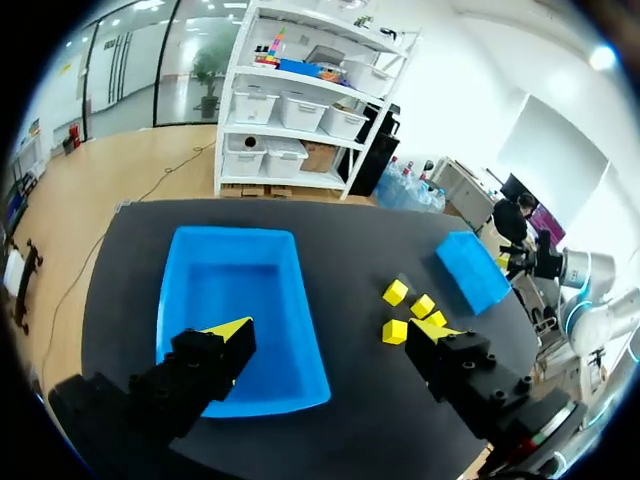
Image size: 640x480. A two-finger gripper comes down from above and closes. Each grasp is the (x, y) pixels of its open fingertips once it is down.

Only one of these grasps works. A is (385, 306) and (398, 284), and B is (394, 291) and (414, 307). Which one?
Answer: A

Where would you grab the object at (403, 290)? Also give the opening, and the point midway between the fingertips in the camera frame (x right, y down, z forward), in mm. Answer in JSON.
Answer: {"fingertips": [[382, 286], [402, 303]], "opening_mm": 52, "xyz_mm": [116, 94, 369]}

